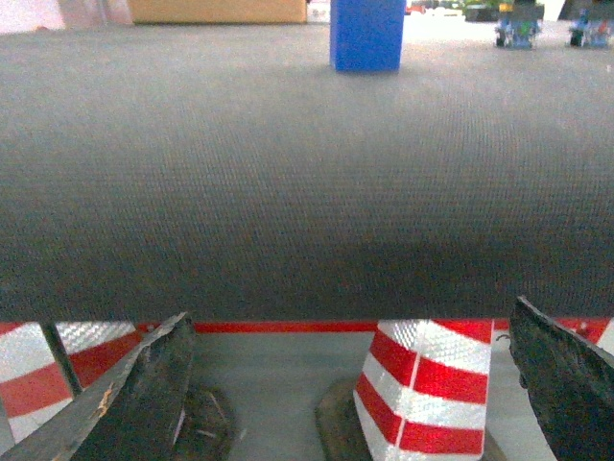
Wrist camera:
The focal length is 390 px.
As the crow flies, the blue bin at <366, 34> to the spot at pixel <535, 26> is 9.0 inches.
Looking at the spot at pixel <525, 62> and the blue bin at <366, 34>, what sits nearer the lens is the blue bin at <366, 34>.
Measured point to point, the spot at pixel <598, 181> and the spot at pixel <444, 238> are 2.5 inches apart.
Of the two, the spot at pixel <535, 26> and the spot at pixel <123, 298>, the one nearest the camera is the spot at pixel <123, 298>.
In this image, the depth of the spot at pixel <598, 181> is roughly 5.7 inches.
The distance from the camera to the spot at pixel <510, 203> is 5.6 inches.
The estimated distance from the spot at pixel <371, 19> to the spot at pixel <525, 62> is 5.7 inches.
